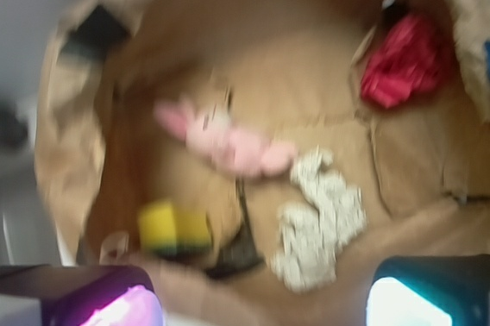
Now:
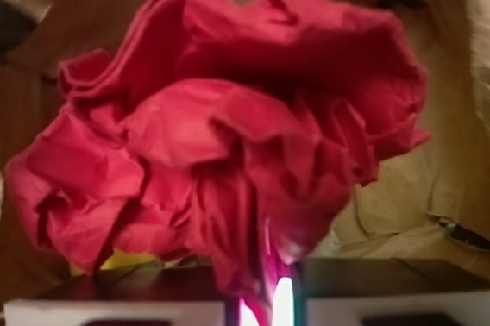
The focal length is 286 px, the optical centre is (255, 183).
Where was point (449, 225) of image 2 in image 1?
[461, 198]
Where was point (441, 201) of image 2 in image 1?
[451, 179]
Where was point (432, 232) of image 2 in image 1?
[447, 206]
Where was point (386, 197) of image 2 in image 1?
[403, 179]
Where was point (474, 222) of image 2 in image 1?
[481, 188]
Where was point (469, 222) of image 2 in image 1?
[477, 188]
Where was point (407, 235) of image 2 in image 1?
[425, 210]
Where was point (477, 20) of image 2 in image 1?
[456, 18]
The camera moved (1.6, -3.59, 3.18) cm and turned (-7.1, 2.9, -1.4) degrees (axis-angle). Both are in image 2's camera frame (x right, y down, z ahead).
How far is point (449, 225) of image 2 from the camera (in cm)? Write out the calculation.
Same point in image 1: (461, 198)
Lens distortion: too large to triangulate
Estimated depth ≈ 16.6 cm
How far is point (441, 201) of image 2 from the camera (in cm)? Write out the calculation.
Same point in image 1: (451, 179)
Lens distortion: too large to triangulate
Estimated depth ≈ 17.6 cm
